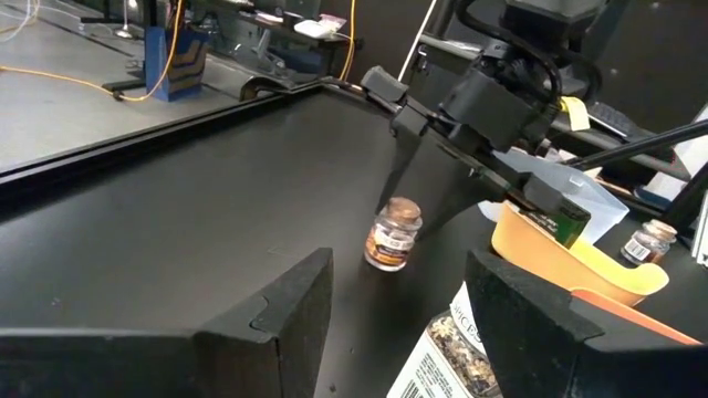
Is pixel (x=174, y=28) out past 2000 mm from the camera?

yes

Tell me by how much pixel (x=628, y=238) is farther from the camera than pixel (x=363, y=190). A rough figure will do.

Something like 126 mm.

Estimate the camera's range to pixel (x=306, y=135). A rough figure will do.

Its depth is about 547 mm.

